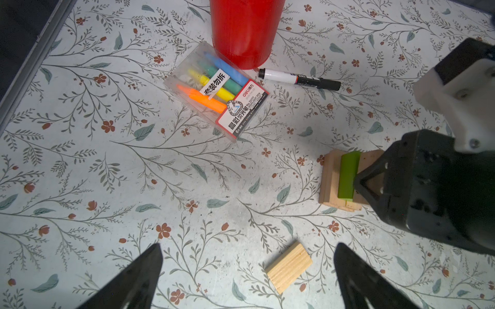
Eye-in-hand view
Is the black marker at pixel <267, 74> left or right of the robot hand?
right
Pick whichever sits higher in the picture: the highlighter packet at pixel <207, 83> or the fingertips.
The highlighter packet at pixel <207, 83>.
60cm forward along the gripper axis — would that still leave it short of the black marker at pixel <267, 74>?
No.
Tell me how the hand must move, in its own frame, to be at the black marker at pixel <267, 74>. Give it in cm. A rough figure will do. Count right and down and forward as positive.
(4, -7, 26)
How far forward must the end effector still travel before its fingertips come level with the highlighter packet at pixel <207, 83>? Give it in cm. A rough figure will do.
23
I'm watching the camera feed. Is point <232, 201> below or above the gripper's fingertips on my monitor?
Above.
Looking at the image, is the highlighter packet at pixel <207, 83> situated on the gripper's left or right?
left
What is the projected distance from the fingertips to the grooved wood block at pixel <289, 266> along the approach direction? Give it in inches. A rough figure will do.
3
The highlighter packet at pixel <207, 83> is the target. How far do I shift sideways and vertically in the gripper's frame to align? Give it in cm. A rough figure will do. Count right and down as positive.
(-6, -6)
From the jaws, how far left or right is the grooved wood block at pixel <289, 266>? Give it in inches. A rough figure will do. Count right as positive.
2
